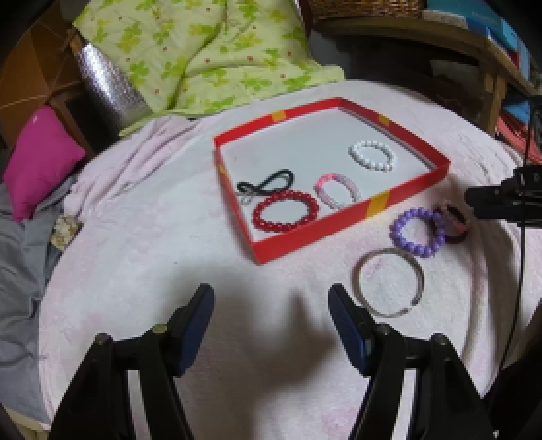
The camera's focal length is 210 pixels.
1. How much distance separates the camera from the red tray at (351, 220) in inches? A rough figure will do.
approx. 7 in
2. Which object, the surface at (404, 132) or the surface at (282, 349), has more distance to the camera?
the surface at (404, 132)
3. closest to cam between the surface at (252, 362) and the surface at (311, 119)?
the surface at (252, 362)
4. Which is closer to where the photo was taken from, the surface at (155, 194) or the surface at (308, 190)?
the surface at (308, 190)
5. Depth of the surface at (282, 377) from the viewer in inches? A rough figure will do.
approx. 5 in
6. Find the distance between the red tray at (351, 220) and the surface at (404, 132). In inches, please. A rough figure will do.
approx. 8 in
